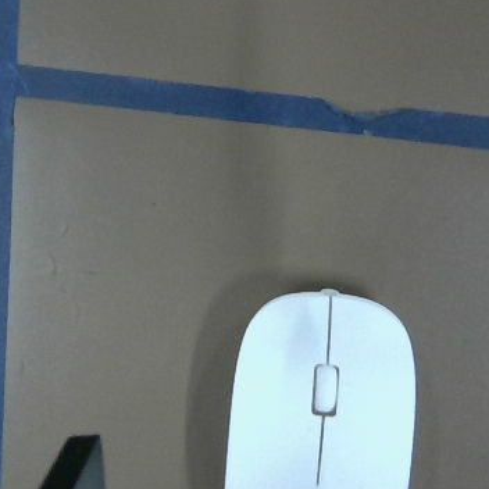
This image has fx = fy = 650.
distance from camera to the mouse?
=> Somewhere near 19.8 centimetres.
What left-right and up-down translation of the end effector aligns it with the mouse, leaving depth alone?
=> 1.1 centimetres to the right and 0.1 centimetres up, roughly.
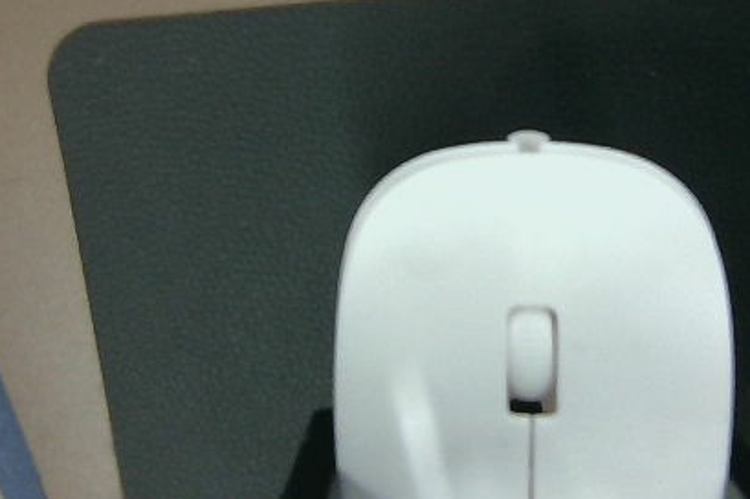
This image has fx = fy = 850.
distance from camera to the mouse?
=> Somewhere near 12.3 centimetres.
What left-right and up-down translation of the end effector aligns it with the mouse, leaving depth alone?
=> 0.0 centimetres to the right and 3.2 centimetres up, roughly.
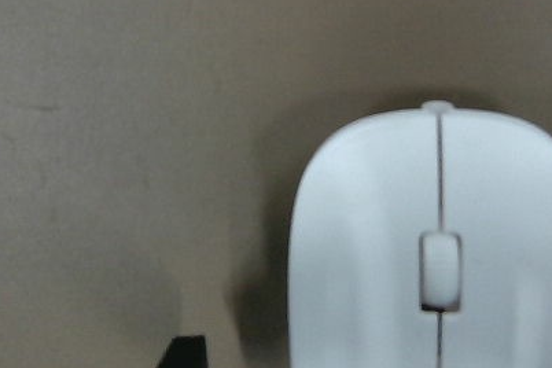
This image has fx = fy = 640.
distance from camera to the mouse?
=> Somewhere near 11.6 centimetres.
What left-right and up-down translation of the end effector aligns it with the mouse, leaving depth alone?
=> 0.5 centimetres to the right and 3.4 centimetres up, roughly.
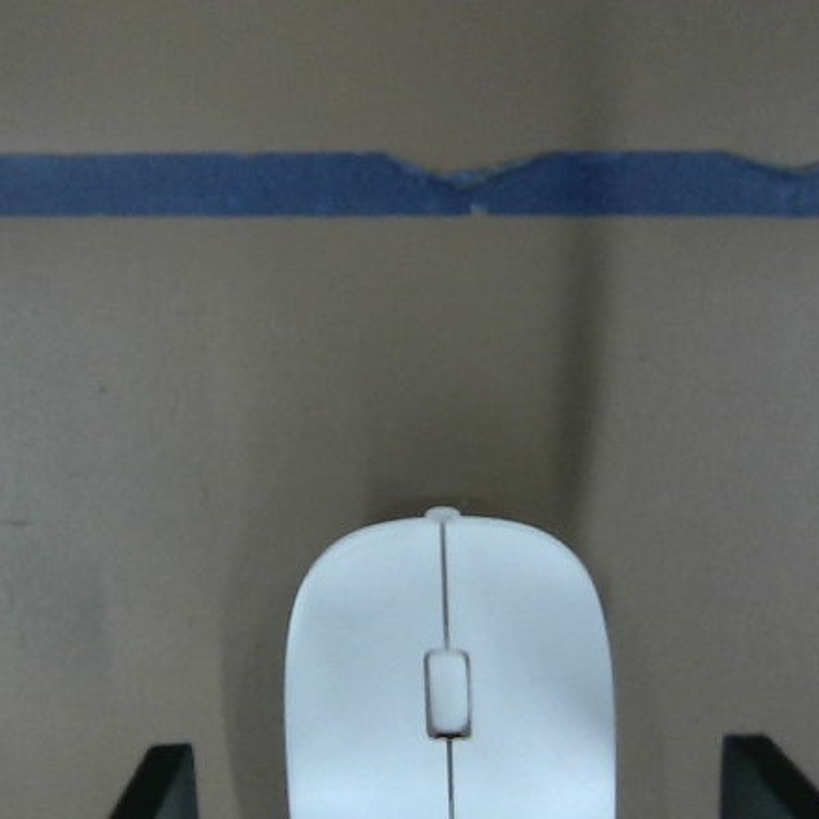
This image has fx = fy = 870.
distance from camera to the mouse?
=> Somewhere near 14.5 centimetres.
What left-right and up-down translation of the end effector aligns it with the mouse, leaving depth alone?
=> 0.2 centimetres to the left and 1.7 centimetres up, roughly.
